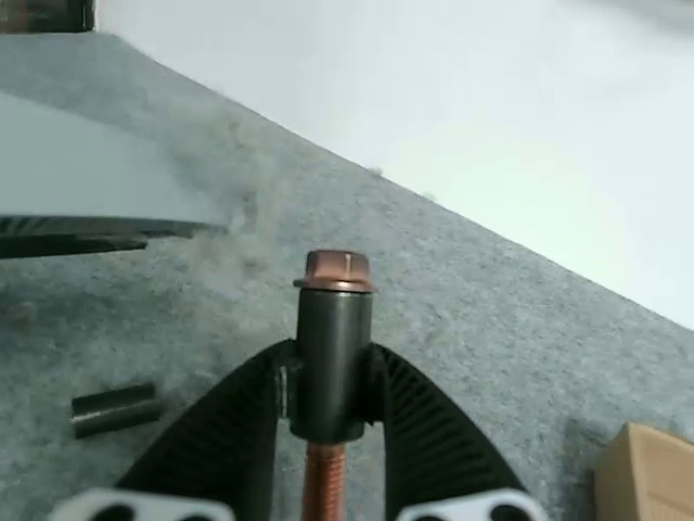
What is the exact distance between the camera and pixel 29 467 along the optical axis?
19.0 centimetres

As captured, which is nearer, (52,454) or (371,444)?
(52,454)

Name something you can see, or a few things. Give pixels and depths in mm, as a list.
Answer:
- upright sleeved bolt (333, 347): 120 mm

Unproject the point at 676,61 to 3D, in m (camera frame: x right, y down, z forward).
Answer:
(0.231, -0.146, 0.358)

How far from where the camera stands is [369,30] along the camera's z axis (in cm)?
46.5

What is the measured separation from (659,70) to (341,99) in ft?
0.922

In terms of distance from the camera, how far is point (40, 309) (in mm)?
253

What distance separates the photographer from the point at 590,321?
385mm

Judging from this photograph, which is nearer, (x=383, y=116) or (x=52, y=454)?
(x=52, y=454)

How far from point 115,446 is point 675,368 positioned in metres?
0.370

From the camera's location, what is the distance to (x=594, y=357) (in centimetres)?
34.8

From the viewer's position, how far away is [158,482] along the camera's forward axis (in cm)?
7.6

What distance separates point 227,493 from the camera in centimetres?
7.8

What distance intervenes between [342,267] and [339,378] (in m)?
0.027

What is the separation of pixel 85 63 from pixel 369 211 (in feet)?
1.245

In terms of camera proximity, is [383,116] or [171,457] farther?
[383,116]

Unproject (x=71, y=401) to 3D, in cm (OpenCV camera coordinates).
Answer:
(-12.8, 6.2, 21.7)

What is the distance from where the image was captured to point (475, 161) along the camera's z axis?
45.7 centimetres
